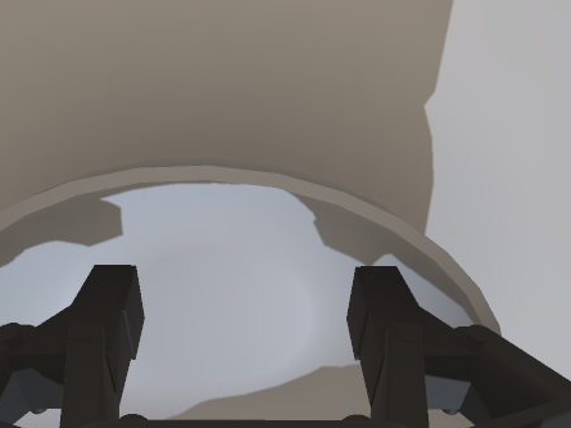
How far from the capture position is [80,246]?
5.29 inches

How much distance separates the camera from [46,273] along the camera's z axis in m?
0.135

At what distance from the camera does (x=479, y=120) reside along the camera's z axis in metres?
0.130

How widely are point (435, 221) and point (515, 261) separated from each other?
3.0 centimetres

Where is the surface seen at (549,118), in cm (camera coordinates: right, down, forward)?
(6.6, -2.4, 13.1)

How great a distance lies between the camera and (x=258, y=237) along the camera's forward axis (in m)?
0.142

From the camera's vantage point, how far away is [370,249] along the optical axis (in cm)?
13.4

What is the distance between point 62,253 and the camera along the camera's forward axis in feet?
0.435

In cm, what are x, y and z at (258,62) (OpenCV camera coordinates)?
(-0.7, -3.6, 11.9)

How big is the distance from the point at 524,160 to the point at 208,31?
8.8 centimetres

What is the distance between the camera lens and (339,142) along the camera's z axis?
13.2 centimetres

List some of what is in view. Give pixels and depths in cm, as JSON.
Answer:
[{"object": "bowl", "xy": [203, 285], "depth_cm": 15.1}]

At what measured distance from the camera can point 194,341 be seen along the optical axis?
6.48 inches
